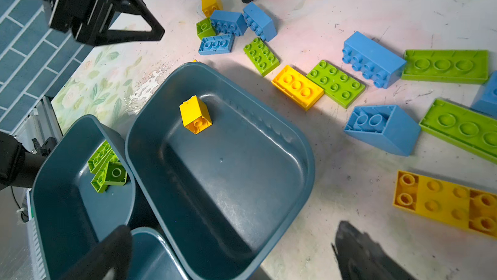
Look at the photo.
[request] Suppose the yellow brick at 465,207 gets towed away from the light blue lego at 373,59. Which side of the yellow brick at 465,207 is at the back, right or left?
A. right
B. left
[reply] B. left
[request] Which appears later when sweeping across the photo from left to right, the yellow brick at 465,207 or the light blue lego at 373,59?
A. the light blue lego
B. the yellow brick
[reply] B. the yellow brick
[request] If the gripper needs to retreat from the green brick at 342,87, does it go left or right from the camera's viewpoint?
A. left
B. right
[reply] A. left
